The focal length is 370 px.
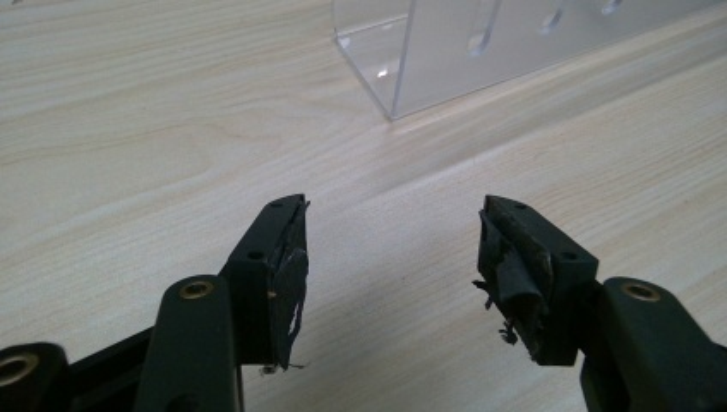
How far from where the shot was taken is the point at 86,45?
0.633ft

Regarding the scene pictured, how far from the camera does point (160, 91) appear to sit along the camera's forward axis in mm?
180

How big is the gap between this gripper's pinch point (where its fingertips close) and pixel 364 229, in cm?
3.9

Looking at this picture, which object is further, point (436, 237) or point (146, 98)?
point (146, 98)

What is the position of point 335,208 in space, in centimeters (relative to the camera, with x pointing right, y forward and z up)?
(-1.2, 15.6, -0.1)

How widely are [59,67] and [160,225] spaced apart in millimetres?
112

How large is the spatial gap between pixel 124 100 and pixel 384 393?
0.174m

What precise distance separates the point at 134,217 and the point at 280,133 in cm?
7.0

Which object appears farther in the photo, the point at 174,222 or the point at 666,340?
the point at 174,222

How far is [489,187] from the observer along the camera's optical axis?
0.536ft

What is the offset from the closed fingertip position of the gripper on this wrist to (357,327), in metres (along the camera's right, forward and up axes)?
(-0.012, 0.020, -0.036)

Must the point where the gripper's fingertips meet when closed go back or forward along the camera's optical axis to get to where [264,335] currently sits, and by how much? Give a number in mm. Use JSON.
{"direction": "back", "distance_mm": 40}

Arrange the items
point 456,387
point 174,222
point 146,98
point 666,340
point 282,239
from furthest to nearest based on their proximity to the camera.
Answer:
point 146,98, point 174,222, point 456,387, point 282,239, point 666,340

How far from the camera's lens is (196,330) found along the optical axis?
2.28 inches

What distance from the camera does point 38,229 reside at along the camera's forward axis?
14.5cm

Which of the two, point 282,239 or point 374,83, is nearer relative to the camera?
point 282,239

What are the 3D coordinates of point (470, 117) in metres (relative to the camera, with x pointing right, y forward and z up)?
(0.052, 0.182, 0.043)

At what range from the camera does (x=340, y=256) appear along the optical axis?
0.146 meters

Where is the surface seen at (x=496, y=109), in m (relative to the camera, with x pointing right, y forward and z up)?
(0.066, 0.185, 0.048)

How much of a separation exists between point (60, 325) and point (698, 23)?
357mm

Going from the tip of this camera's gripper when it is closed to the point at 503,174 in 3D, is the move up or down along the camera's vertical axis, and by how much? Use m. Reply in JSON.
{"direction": "up", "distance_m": 0.022}

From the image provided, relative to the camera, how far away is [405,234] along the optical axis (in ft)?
0.496

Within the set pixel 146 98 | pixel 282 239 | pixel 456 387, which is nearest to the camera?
pixel 282 239

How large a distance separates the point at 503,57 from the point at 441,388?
0.478 feet

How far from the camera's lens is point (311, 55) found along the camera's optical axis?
7.74 inches

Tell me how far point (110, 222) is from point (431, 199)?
0.429 feet

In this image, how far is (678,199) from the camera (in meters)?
0.165
